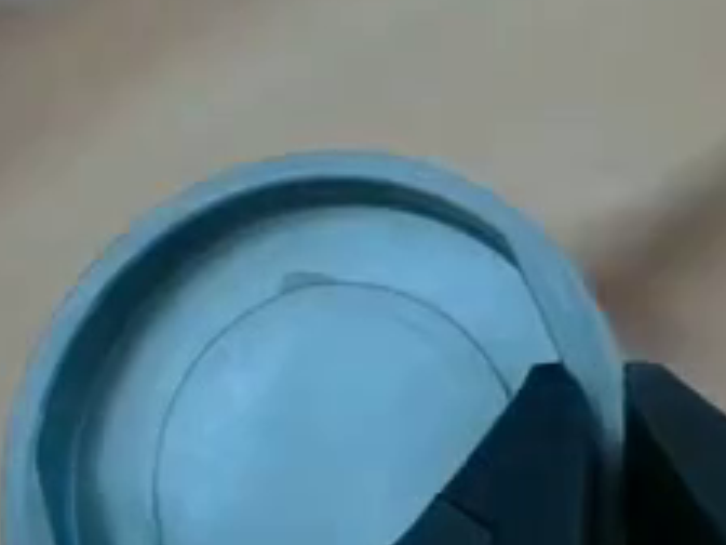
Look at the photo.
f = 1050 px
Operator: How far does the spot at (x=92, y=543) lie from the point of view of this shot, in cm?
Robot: about 11.6 centimetres
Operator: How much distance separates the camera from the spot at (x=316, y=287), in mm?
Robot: about 115 millimetres
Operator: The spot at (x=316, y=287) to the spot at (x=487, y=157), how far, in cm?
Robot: about 13.2 centimetres
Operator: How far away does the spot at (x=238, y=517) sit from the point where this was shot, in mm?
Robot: about 112 millimetres
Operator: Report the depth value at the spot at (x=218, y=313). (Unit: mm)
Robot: about 118 millimetres
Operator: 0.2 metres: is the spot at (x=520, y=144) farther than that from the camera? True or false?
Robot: true
